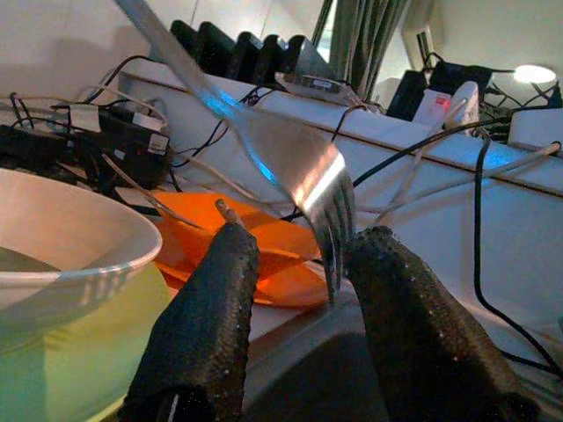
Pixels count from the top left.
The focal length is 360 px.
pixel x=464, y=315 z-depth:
2.6 inches
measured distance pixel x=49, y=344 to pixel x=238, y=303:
5.6 inches
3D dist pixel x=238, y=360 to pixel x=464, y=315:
1.7 inches
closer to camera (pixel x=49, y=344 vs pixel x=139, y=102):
pixel x=49, y=344
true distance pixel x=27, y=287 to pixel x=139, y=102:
24.9 inches
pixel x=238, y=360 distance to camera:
2.5 inches
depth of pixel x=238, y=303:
2.7 inches
